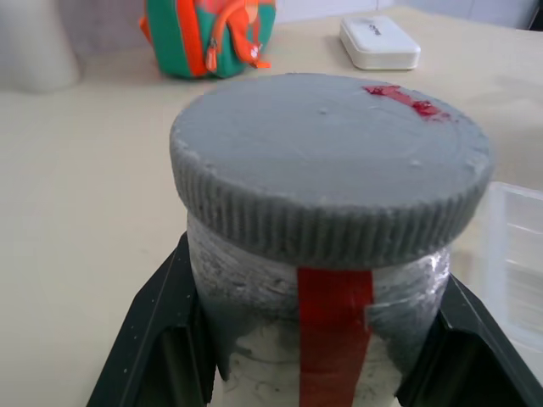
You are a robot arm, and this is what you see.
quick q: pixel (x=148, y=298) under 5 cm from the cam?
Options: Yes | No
No
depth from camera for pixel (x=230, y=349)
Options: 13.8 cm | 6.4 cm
6.4 cm
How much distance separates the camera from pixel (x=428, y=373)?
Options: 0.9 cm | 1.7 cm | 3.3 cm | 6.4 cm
6.4 cm
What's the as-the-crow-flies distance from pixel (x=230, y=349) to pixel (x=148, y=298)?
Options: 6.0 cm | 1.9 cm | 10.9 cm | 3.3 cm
1.9 cm
